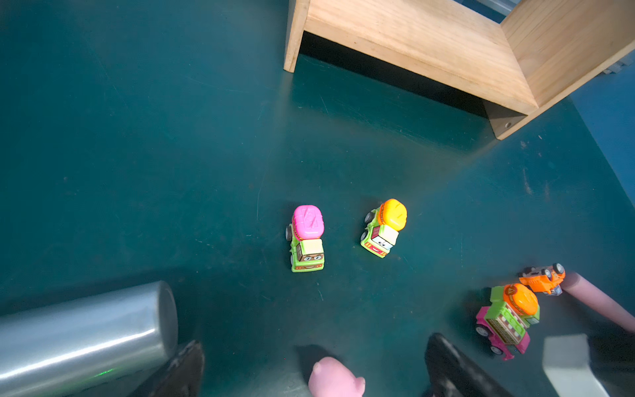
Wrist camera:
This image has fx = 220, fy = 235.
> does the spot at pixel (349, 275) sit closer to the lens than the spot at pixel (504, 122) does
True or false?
True.
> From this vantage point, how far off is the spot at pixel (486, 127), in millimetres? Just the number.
400
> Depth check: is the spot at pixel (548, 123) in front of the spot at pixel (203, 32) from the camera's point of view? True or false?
False.
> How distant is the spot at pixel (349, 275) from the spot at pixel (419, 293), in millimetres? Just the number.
81
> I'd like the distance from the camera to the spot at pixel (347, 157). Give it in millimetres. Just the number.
270
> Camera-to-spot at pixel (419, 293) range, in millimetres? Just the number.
235
